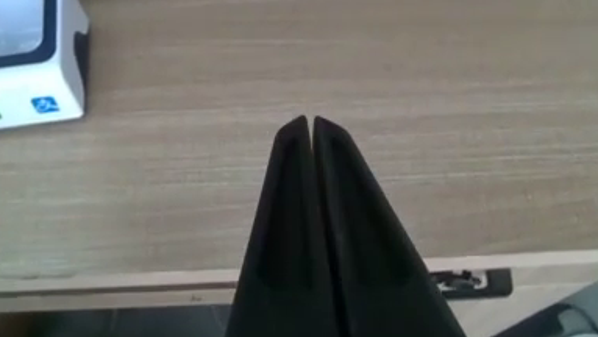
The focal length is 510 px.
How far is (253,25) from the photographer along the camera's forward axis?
0.439 m

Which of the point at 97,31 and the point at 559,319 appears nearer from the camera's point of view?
the point at 97,31

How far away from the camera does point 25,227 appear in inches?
13.31

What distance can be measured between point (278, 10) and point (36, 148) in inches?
9.16

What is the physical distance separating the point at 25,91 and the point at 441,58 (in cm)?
32.8

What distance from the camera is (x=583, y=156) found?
406 mm

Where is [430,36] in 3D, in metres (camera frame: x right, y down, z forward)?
(0.112, -0.114, 0.447)

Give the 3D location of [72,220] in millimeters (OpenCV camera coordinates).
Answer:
(-157, 36, 343)

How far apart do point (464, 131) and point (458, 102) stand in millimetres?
28

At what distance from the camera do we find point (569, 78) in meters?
0.441

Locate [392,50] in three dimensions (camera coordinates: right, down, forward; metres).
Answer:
(0.078, -0.100, 0.436)

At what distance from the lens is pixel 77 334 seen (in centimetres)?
94.6

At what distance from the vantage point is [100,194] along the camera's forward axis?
354mm

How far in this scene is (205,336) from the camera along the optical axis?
96.5 centimetres

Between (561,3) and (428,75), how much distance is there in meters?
0.163

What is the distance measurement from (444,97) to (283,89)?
0.424 ft

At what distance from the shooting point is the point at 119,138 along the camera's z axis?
1.236ft

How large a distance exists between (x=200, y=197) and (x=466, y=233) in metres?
0.188

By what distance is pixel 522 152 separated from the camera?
402mm

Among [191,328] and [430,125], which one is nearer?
[430,125]

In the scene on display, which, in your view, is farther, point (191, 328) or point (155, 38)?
point (191, 328)
